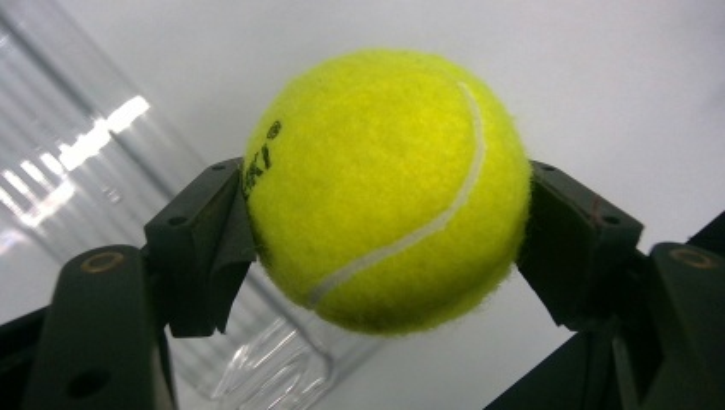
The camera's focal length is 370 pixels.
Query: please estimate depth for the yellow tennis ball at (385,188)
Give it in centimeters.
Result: 7 centimeters
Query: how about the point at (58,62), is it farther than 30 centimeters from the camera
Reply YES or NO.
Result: NO
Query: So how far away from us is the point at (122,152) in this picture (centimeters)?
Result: 20 centimeters
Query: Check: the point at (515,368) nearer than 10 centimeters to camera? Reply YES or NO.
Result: NO
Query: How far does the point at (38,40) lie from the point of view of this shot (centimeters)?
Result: 19 centimeters
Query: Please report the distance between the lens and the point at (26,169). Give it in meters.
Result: 0.19 meters
